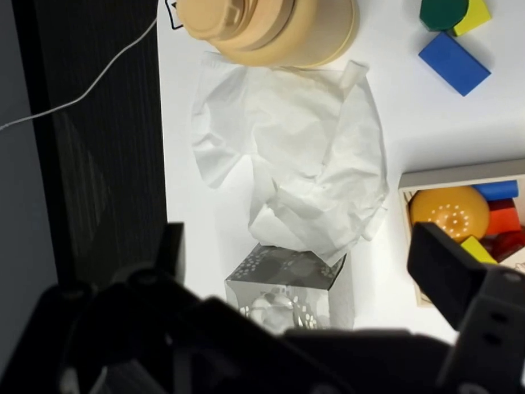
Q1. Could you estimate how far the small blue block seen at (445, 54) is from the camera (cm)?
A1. 40.2 centimeters

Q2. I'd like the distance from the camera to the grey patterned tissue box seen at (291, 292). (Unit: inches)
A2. 16.4 inches

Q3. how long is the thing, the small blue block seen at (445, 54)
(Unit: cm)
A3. 6.1 centimeters

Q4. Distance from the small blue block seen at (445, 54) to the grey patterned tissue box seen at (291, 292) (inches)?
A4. 10.8 inches

